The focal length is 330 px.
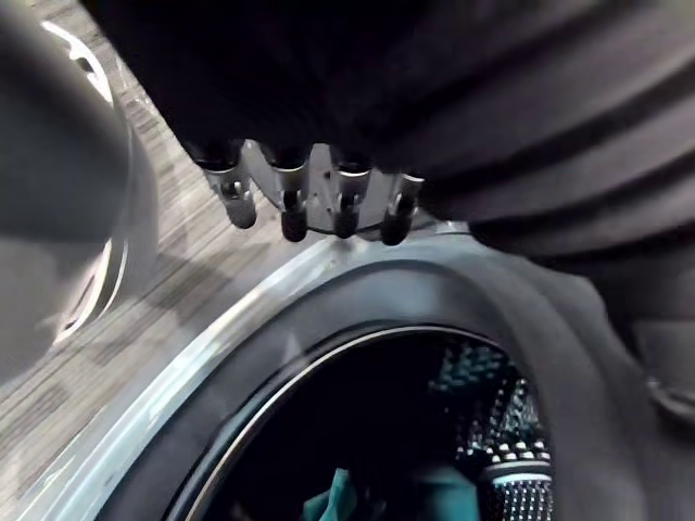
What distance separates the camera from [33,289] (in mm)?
193

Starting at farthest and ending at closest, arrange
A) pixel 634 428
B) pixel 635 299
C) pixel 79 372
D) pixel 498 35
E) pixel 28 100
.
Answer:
pixel 79 372 > pixel 28 100 > pixel 634 428 > pixel 635 299 > pixel 498 35

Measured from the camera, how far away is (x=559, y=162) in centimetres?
5.5

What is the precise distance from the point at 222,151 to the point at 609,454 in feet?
0.506

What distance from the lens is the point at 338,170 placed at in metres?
0.117

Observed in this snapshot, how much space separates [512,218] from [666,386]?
6.5 cm

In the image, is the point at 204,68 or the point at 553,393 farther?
the point at 553,393

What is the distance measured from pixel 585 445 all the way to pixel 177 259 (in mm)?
595

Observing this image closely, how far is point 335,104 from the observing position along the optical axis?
70 millimetres

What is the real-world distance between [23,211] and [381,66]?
8.33 inches

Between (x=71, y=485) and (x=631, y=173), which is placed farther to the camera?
(x=71, y=485)

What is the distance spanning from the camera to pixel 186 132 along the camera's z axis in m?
0.096

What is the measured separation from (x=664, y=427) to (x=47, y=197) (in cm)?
28.3

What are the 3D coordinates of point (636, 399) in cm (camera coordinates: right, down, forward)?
(8.6, 3.9, 10.0)

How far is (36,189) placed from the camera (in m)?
0.173

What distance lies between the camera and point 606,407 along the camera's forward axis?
10.6 centimetres

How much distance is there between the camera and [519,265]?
15.9 centimetres

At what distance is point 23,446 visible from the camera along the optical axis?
1.504ft

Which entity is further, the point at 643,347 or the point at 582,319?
the point at 582,319

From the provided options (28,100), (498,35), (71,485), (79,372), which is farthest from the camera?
(79,372)

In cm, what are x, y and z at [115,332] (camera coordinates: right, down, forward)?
(-37.2, 9.5, 51.2)

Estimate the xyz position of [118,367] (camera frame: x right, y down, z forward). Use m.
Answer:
(-0.368, 0.149, 0.514)

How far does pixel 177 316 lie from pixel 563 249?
59.9cm
